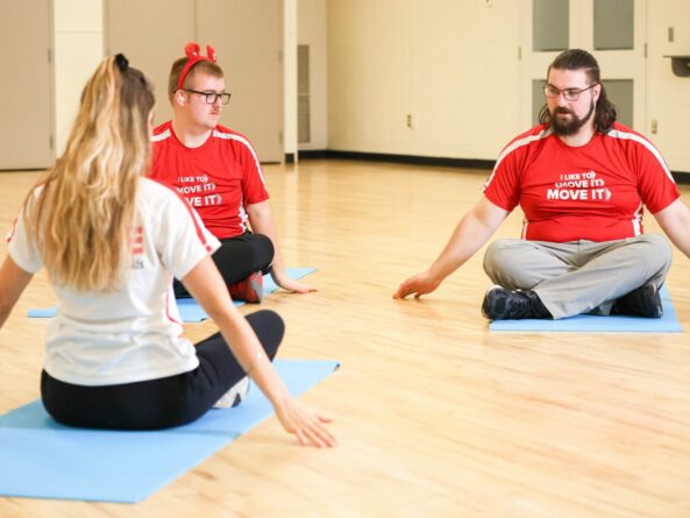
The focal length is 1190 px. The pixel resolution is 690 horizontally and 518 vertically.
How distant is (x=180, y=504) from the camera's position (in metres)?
2.19

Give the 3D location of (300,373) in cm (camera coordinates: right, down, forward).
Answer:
(-12, 31, 322)

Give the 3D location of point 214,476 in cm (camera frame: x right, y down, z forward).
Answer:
(-26, 43, 236)

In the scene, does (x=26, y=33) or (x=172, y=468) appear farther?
(x=26, y=33)

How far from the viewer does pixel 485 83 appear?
1114 cm

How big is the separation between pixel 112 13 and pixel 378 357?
26.6ft

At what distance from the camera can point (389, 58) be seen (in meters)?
12.3

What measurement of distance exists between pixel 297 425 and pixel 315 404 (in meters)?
0.53

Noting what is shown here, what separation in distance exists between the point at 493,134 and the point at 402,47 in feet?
5.25

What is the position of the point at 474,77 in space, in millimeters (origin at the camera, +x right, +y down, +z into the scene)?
(1220, -1714, 11274)

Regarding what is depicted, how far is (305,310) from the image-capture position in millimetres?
4289

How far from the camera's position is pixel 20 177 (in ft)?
34.0

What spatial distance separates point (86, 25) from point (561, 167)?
25.3 feet

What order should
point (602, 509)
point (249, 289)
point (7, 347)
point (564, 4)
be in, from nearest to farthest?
point (602, 509) → point (7, 347) → point (249, 289) → point (564, 4)

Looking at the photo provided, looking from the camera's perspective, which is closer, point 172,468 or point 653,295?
point 172,468

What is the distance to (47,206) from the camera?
92.8 inches

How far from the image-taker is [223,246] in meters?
4.34

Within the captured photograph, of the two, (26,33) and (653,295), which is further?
(26,33)

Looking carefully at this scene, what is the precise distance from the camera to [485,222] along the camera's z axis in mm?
4156

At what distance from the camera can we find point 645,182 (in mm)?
4032

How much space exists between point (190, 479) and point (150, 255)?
1.47 feet

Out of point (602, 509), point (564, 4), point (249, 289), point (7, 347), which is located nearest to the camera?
point (602, 509)

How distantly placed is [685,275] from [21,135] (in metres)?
7.58
